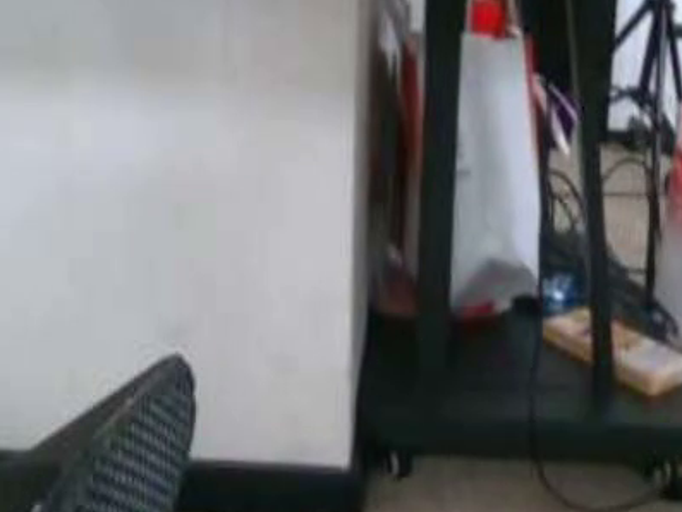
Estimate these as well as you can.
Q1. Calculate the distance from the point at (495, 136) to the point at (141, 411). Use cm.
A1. Around 95.1cm.

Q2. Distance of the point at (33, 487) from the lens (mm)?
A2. Around 89mm.

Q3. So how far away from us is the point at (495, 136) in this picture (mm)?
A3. Around 1021mm.

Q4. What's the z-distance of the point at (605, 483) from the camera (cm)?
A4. Around 95.4cm.

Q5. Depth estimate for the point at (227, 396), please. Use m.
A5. Around 0.869m.

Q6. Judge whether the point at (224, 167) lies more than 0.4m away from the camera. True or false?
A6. True.

